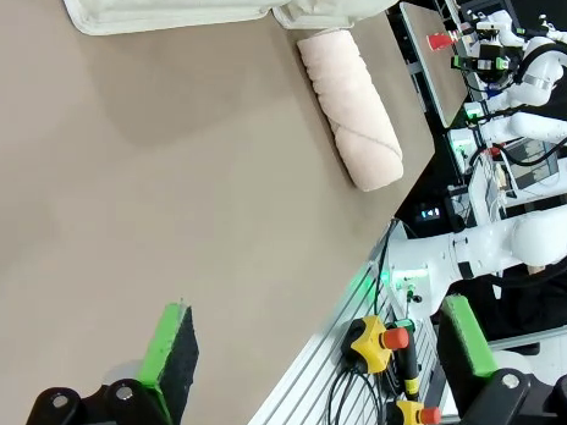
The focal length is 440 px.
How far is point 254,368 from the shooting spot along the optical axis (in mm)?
352

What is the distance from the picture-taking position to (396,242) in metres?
1.016

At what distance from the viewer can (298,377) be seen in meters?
0.636

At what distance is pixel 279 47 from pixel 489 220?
6.632 feet

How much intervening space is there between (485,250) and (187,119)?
2.448 ft

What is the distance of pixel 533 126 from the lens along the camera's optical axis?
66.64 inches

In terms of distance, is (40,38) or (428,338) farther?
(428,338)

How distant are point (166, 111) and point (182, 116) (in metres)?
0.018

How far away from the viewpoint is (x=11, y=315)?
20.4cm

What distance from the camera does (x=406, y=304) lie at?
94.3cm

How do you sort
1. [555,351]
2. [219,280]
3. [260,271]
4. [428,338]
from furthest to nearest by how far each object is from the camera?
[555,351] → [428,338] → [260,271] → [219,280]

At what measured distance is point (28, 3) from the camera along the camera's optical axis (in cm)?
24.0

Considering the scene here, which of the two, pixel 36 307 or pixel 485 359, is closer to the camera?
pixel 485 359

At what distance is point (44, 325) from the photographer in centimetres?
21.9

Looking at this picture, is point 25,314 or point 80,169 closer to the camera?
point 25,314

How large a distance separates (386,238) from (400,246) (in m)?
0.040

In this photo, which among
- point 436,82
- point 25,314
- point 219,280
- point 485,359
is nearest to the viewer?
point 485,359

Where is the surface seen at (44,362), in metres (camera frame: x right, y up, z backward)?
(-0.133, -0.084, -0.212)

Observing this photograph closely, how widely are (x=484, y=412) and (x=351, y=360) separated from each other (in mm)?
708

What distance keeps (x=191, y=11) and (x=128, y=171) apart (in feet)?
0.530

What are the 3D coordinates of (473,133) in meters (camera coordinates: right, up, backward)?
(0.893, 0.366, -1.931)

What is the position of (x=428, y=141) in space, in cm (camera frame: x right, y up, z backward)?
(34.2, 16.8, -99.9)

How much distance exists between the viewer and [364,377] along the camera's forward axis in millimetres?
777
